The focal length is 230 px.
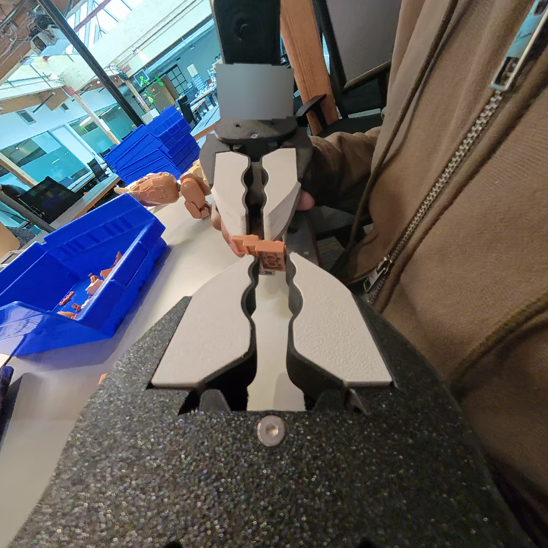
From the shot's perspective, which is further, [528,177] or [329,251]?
[329,251]

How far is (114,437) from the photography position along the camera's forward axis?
5.2cm

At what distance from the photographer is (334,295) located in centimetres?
9.4

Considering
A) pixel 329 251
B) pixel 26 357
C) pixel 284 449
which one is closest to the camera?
pixel 284 449

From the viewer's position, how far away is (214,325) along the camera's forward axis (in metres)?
0.080

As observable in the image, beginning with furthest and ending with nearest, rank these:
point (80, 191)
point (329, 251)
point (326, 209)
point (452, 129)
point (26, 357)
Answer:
point (80, 191), point (26, 357), point (326, 209), point (329, 251), point (452, 129)

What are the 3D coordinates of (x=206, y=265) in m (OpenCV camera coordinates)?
(-0.092, -0.011, 0.314)

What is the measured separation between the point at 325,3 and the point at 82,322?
0.891 m

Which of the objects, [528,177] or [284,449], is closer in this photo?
[284,449]

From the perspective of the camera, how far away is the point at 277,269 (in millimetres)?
146

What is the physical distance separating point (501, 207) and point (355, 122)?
1.504 meters

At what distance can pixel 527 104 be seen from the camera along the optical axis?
7.8 centimetres

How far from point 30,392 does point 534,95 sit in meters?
0.515

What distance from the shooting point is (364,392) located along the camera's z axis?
0.061 m

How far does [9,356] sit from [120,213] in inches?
12.27

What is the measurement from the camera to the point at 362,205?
19.0cm

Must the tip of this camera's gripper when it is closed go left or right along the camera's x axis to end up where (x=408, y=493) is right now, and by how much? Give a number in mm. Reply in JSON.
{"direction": "right", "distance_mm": 25}

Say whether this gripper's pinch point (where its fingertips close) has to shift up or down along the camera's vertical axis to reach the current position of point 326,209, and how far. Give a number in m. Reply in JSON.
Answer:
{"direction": "up", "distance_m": 0.077}

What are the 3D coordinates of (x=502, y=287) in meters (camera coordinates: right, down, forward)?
(0.082, 0.005, 0.083)

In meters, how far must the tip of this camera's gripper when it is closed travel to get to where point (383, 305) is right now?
0.087

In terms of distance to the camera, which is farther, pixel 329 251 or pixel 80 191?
pixel 80 191

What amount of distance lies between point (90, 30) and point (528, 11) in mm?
7644

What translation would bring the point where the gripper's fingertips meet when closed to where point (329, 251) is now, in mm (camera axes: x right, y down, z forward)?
(68, -18, 134)

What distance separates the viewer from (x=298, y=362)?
0.231ft

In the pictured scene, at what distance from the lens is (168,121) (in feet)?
3.110

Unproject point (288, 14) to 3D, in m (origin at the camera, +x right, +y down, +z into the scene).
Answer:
(0.073, -1.346, 1.192)

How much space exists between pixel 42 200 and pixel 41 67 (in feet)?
15.832
